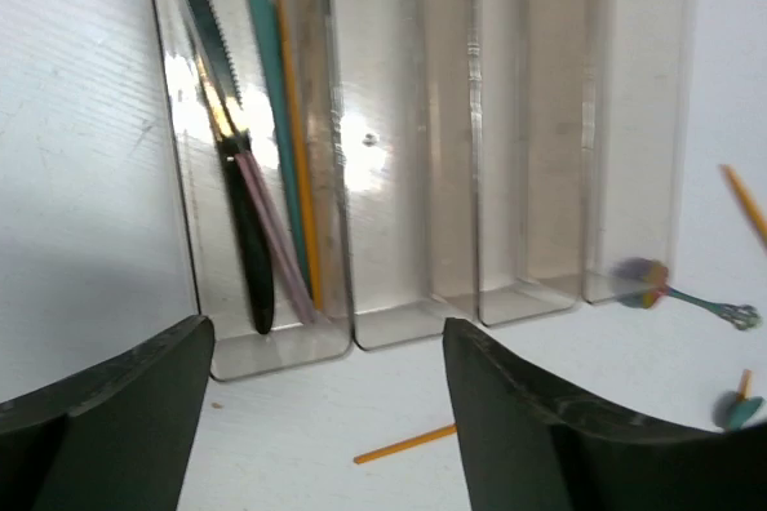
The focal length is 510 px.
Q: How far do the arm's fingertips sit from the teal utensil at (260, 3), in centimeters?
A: 21.2 centimeters
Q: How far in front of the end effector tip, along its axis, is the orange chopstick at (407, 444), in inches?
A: 2.2 inches
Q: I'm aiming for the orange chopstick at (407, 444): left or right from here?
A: Right
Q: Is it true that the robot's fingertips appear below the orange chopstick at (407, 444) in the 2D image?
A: No
